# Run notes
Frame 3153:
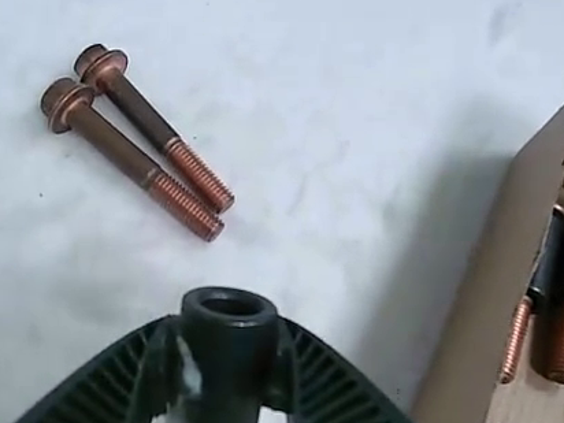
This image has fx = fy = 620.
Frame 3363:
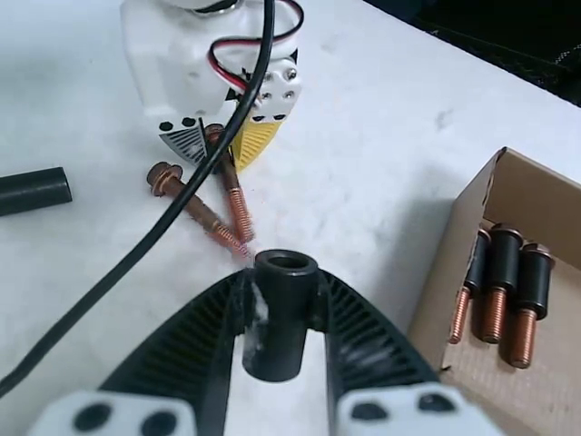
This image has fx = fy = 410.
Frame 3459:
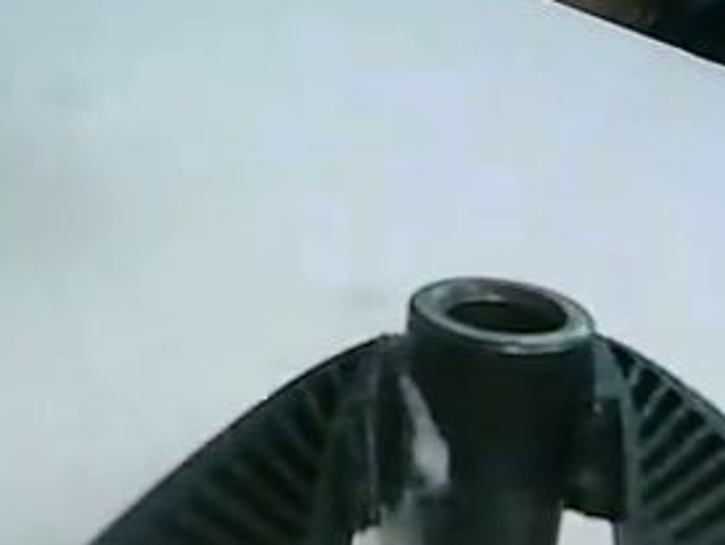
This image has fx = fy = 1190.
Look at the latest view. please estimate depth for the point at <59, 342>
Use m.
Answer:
about 0.326 meters
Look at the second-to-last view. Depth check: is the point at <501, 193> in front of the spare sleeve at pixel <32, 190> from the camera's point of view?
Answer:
no
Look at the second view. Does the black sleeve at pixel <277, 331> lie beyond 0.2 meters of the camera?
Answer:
no
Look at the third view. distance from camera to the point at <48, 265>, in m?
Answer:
about 0.353 meters
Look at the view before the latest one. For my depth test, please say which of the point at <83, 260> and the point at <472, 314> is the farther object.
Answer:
the point at <472, 314>
